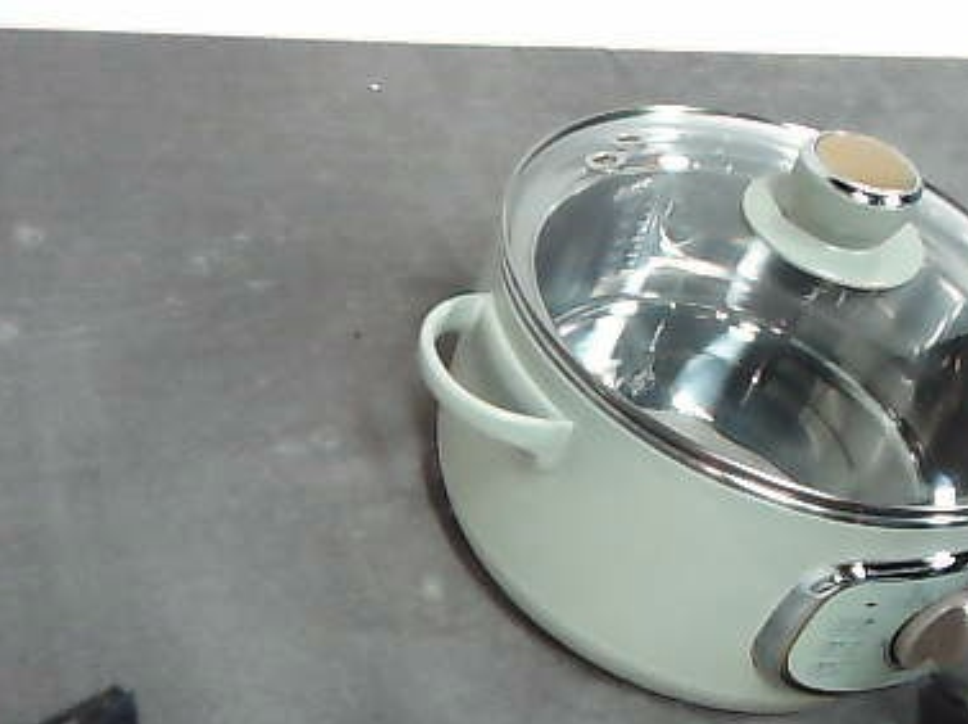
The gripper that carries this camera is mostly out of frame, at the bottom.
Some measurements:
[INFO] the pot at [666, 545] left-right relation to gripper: right
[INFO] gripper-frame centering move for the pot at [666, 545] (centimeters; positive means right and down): [4.6, 8.7]
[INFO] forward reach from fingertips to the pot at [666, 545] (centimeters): 25.0
